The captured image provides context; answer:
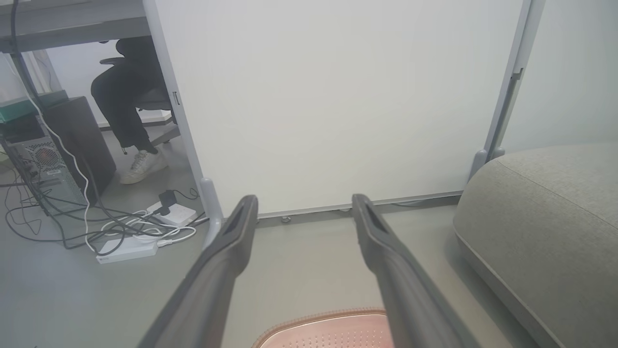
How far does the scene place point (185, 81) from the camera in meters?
0.593

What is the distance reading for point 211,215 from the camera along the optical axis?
783 millimetres

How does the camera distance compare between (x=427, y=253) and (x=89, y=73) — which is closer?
(x=427, y=253)

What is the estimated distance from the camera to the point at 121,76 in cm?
111.0

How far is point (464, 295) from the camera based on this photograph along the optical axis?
583 millimetres

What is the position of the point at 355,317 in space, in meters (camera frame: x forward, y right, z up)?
(0.416, 0.086, -0.265)

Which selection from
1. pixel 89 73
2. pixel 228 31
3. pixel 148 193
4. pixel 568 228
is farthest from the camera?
pixel 89 73

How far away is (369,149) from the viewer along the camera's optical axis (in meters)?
0.760

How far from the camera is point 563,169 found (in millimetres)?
427

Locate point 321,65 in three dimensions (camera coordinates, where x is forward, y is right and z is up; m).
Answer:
(0.617, 0.038, 0.268)

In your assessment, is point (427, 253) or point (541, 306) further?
point (427, 253)

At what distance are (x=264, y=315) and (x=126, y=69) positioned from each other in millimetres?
1276

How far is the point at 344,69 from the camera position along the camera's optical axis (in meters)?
0.631

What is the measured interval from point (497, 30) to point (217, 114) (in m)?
0.811

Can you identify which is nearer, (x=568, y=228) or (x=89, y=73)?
(x=568, y=228)

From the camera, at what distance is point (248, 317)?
22.62 inches

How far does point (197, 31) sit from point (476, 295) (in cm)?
93.8

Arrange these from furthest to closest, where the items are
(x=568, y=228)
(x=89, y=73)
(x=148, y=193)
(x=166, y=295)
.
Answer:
(x=89, y=73)
(x=148, y=193)
(x=166, y=295)
(x=568, y=228)

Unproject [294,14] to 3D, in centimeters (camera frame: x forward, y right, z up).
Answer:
(55.3, -3.0, 36.4)

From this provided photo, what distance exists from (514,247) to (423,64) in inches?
19.57

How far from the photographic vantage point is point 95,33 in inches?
27.16

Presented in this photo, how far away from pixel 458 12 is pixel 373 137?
1.295 feet

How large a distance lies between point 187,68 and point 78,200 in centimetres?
95.3
